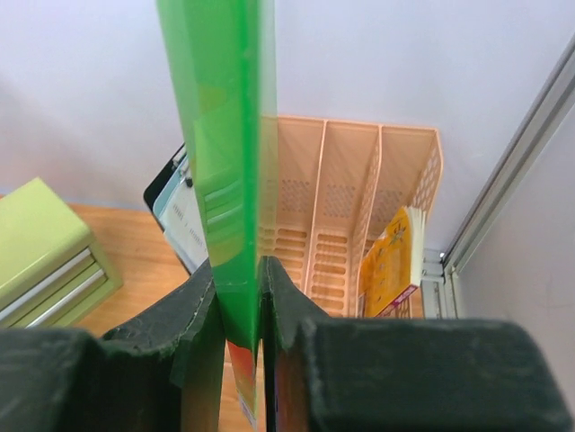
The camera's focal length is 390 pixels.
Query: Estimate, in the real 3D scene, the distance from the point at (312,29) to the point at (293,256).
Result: roughly 41.0 centimeters
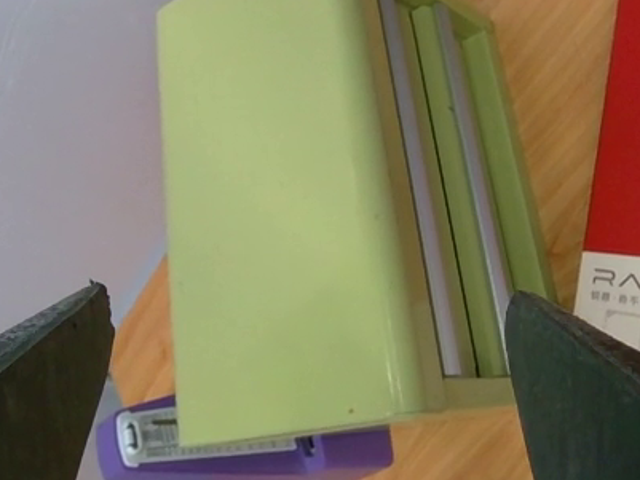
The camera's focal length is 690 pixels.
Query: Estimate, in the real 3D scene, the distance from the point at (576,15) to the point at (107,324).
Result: roughly 41.7 centimeters
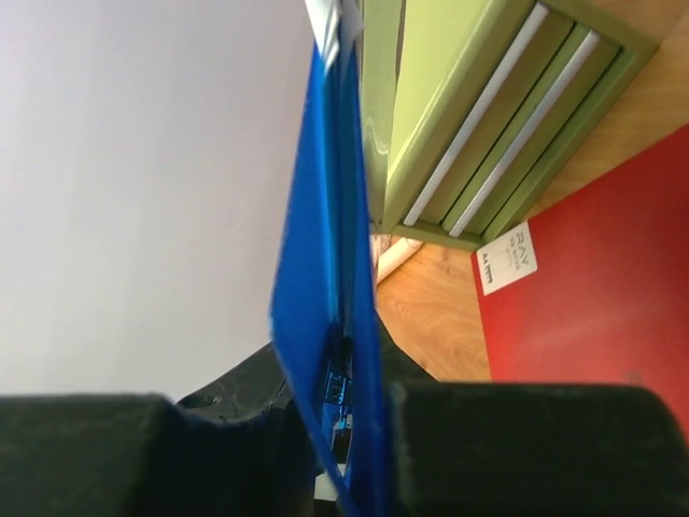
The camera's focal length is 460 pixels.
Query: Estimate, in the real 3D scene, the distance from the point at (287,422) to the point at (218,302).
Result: roughly 90.6 centimeters
